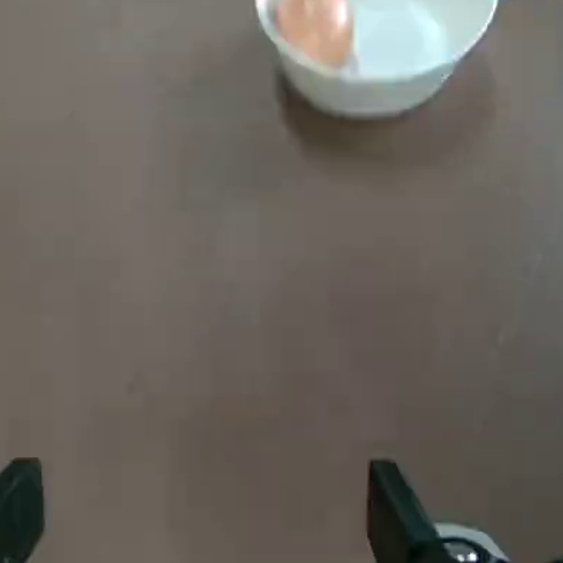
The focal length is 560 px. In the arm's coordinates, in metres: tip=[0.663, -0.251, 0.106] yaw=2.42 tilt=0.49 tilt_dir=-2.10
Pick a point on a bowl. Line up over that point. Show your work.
Bowl: at (395, 39)
Going straight down, the gripper lands at: (247, 476)
Gap right in the picture ≈ 0.089 m
Gap up in the picture ≈ 0.243 m
Picture right, in the arm's axes = (cos(yaw), sin(yaw)) = (cos(2.42), sin(2.42)) = (-0.751, 0.661)
Picture up, in the arm's axes = (-sin(yaw), cos(yaw)) = (-0.661, -0.751)
Move = gap right × picture right + gap up × picture up = 0.089 × (-0.751, 0.661) + 0.243 × (-0.661, -0.751) = (-0.227, -0.124) m
New position = tip + move = (0.663, -0.251) + (-0.227, -0.124) = (0.436, -0.375) m
Distance to move = √((-0.227)² + (-0.124)²) = 0.259 m
Lined up to begin with (within 0.02 m)? 0.259 ≥ 0.02, so no
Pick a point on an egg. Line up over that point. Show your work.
Egg: at (315, 20)
Going straight down, the gripper lands at: (247, 476)
Gap right in the picture ≈ 0.041 m
Gap up in the picture ≈ 0.233 m
Picture right, in the arm's axes = (cos(yaw), sin(yaw)) = (cos(2.42), sin(2.42)) = (-0.751, 0.661)
Picture up, in the arm's axes = (-sin(yaw), cos(yaw)) = (-0.661, -0.751)
Move = gap right × picture right + gap up × picture up = 0.041 × (-0.751, 0.661) + 0.233 × (-0.661, -0.751) = (-0.185, -0.148) m
New position = tip + move = (0.663, -0.251) + (-0.185, -0.148) = (0.478, -0.399) m
Distance to move = √((-0.185)² + (-0.148)²) = 0.237 m
Lined up to begin with (within 0.02 m)? 0.237 ≥ 0.02, so no
